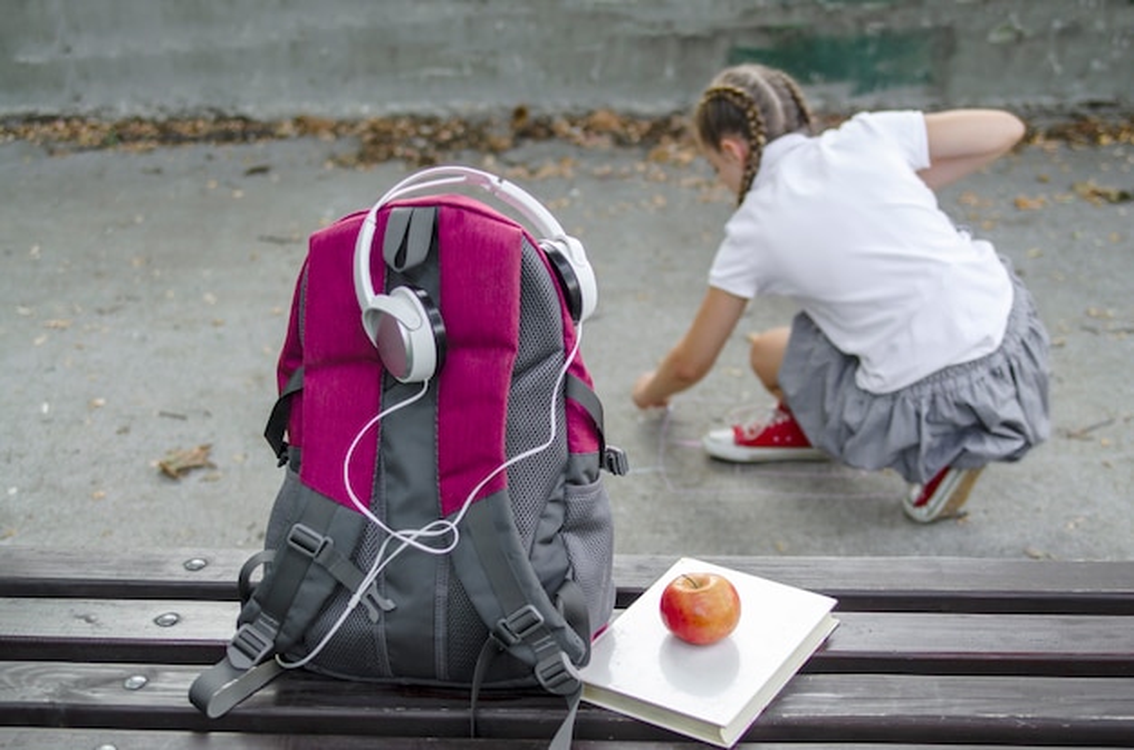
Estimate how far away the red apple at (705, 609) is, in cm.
176.2
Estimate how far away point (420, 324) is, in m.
1.639
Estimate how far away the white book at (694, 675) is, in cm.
175.3
